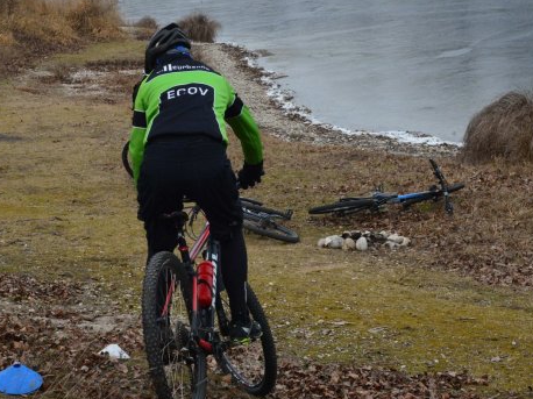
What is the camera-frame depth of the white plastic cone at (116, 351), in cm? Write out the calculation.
Opposite edges: (104, 346), (129, 359)
Actual size across the line of sight ~ 19.5 cm
Size in pixels = sqrt((129 - 104)**2 + (359 - 346)**2) = 28 px
Focal length ~ 980 px
Distance from the camera = focal length * actual size / size in pixels = 980 * 19.5 / 28 = 682.5 cm
